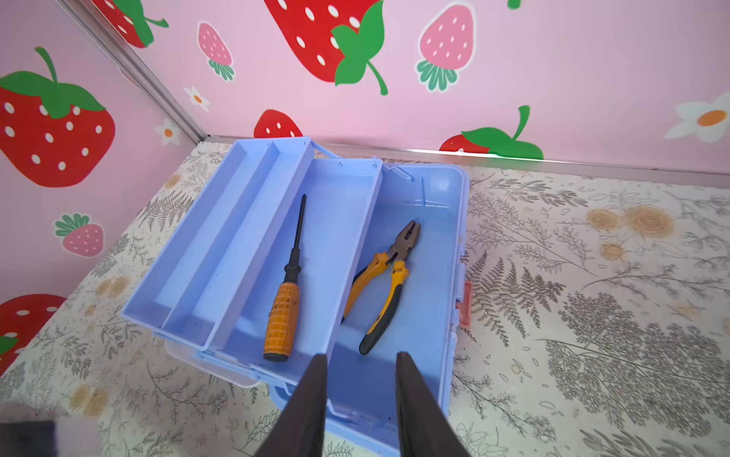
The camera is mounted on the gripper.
How far forward must the end effector still travel before its fingertips draw even with the tray near [221, 221]? No need to be exact. Spell it out.
twenty-one centimetres
Does the tray near [221, 221] appear on the right-hand side relative to the gripper? True or false?
false
